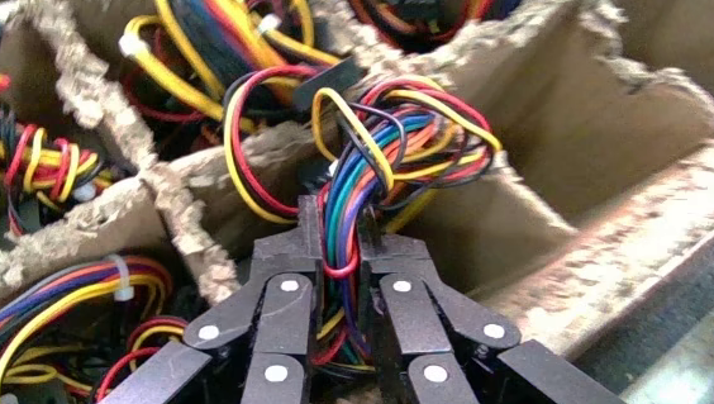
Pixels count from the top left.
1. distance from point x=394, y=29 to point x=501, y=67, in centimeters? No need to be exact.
6
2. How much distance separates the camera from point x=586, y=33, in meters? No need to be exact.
0.23
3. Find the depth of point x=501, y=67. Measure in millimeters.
225
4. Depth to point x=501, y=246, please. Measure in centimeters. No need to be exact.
19
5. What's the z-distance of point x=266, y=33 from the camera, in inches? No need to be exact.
7
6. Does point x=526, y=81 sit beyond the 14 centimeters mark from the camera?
Yes
